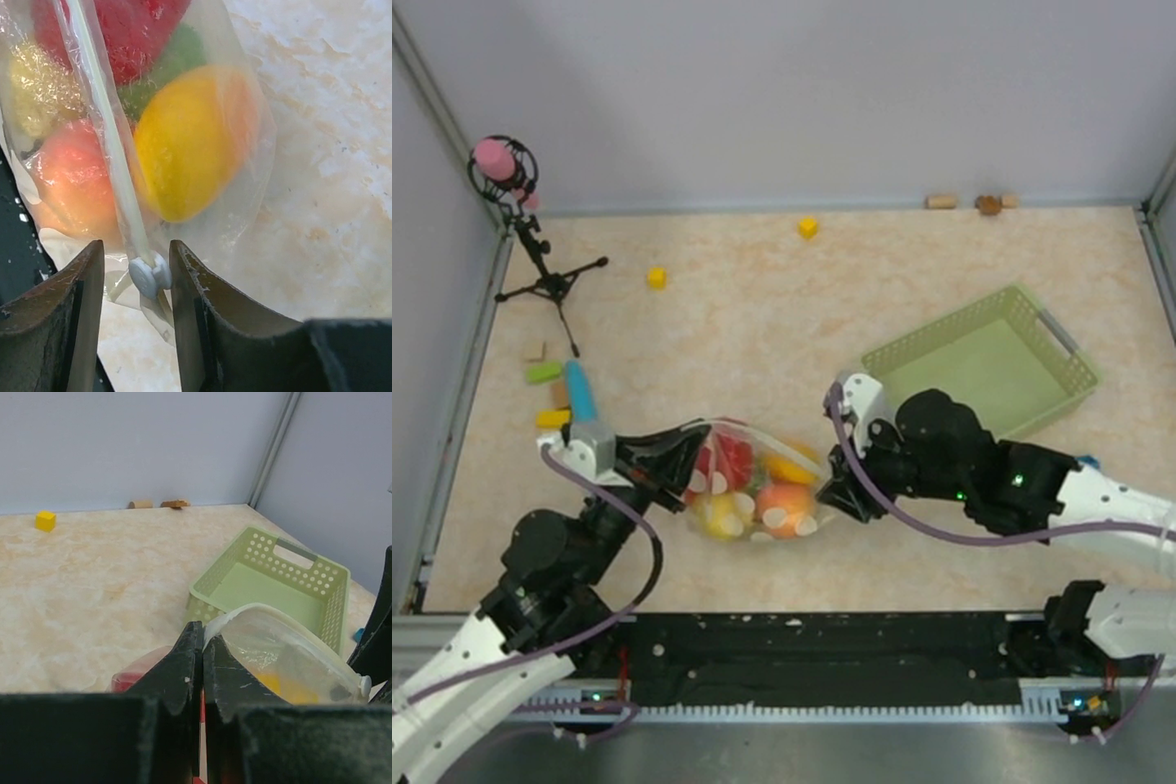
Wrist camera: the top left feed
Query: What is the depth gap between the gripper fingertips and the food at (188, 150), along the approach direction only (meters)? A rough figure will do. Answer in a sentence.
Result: The food at (188, 150) lies ahead of the gripper tips, along the gripper axis, by 0.05 m.
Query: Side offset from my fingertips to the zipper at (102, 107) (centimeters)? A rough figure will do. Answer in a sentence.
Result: With respect to the gripper tips, the lateral displacement of the zipper at (102, 107) is 1 cm to the left.
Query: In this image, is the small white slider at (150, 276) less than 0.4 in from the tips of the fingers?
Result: No.
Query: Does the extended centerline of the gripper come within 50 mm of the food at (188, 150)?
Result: Yes.
